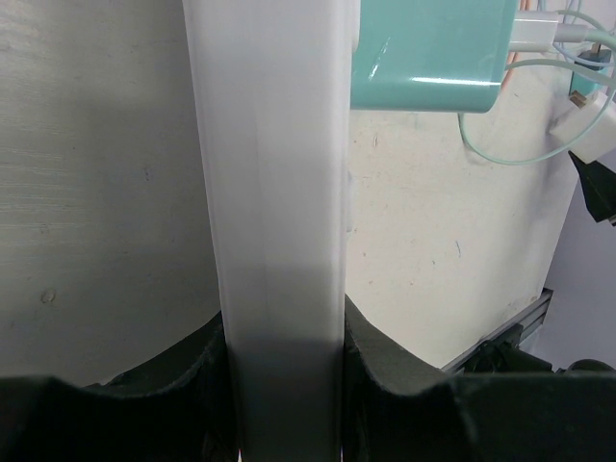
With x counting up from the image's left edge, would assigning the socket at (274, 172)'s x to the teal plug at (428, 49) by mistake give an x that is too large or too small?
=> Too small
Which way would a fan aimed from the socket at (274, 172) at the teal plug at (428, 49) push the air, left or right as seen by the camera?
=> Right
